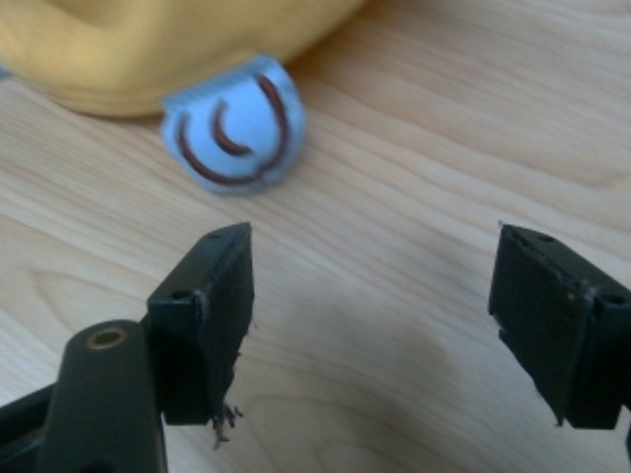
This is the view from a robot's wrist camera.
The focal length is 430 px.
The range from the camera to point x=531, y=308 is 8.2 cm.
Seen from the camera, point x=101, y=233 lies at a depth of 13.9 cm.
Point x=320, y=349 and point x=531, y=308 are 6.0 cm apart.
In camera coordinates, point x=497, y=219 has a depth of 14.1 cm.
